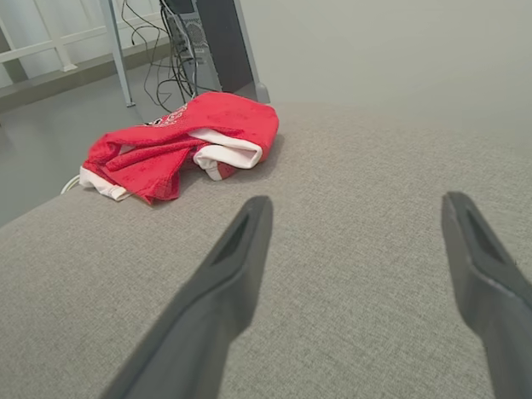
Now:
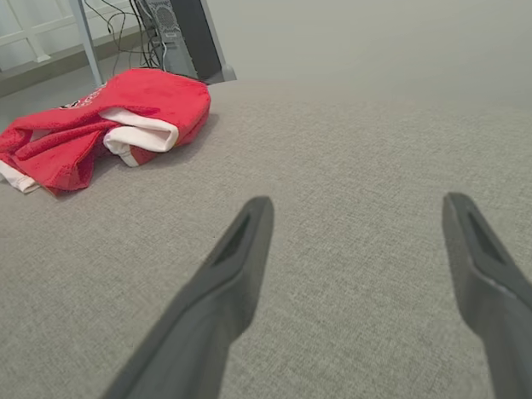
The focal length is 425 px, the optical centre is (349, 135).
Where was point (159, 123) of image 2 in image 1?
[244, 143]
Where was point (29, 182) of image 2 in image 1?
[120, 191]
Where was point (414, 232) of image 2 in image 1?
hidden
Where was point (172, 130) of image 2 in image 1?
[257, 150]
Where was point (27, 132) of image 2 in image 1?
[118, 146]
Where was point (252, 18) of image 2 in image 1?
[287, 39]
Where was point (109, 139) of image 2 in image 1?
[200, 156]
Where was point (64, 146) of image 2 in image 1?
[155, 160]
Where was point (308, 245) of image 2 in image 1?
[397, 254]
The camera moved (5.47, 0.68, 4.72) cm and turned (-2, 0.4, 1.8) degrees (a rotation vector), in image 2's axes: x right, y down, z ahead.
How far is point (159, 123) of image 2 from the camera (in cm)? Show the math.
In image 1: (244, 143)
Lens distortion: small
Without the rotation = (244, 143) rotated by (2, -0.4, -1.8) degrees = (241, 132)
Disparity in x = 241 - 159 = 82 px
Pixels from centre = 241 - 349 = -108 px
Depth = (focal length * move right - pixels from centre * move ahead) / disparity = (425 * 5.47 - (-108) * 4.72) / 82 = (2324.75 - (-509.76)) / 82 = 2834.51 / 82 = 34.6 cm
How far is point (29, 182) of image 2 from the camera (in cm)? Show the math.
In image 1: (120, 191)
Lens distortion: too large to triangulate
Estimated depth ~ 36.5 cm
